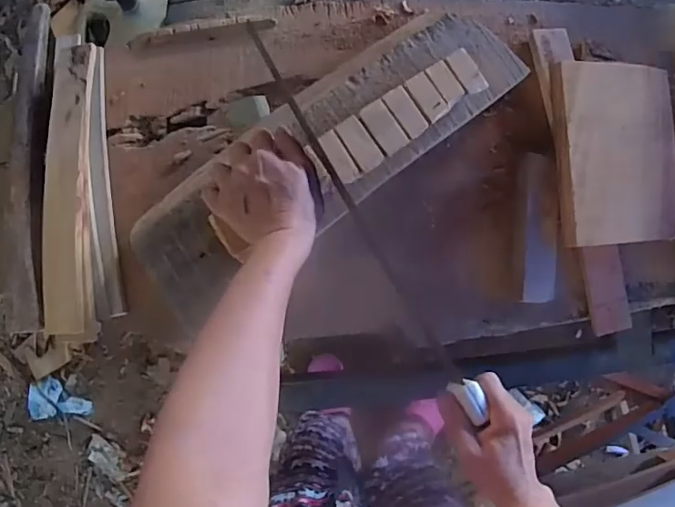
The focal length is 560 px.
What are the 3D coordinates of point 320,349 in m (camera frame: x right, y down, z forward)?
(-0.042, 0.214, 1.260)

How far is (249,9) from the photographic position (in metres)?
0.645

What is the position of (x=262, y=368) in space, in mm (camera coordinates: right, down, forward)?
(-52, 76, 372)

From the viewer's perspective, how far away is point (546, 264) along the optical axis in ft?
1.953

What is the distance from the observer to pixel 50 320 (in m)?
0.583

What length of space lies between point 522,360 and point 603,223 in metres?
0.193

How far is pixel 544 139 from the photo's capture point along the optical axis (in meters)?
0.628

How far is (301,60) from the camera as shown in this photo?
2.062 feet

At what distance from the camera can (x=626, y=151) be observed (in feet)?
1.861

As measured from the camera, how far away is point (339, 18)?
63.9 cm

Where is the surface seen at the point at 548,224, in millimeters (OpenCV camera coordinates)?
(234, -33, 595)

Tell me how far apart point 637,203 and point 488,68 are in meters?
0.228

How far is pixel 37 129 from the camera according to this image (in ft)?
1.942

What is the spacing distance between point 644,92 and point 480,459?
0.452 meters

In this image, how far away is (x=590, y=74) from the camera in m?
0.565
